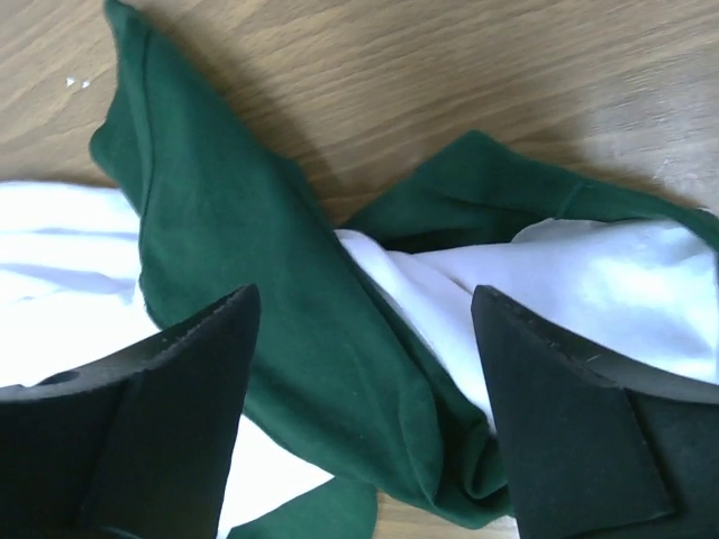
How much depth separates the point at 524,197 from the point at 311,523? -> About 0.102 m.
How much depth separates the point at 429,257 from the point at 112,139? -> About 0.029 m.
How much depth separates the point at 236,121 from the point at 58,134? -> About 0.062 m.
